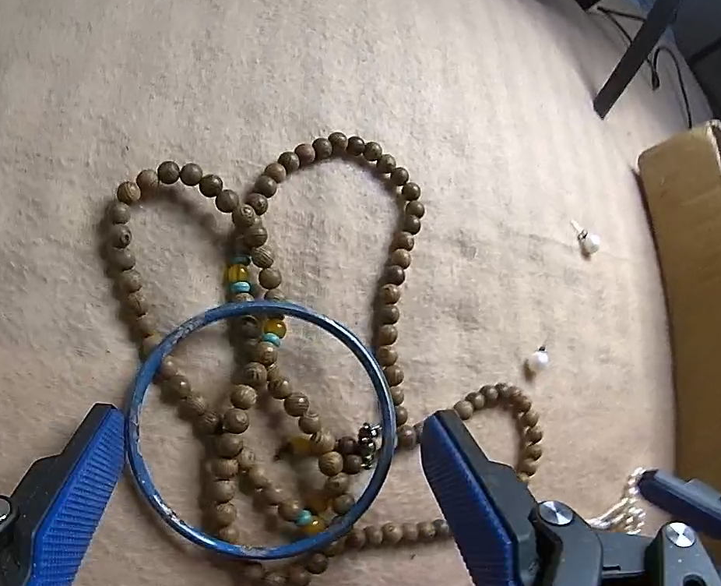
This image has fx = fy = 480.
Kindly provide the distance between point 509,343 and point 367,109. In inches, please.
~4.0 inches
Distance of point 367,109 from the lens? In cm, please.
~17.0 centimetres
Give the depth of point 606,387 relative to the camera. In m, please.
~0.203 metres
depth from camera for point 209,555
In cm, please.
~11.1 centimetres
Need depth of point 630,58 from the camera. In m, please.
~0.249 metres
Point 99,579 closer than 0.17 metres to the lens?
Yes
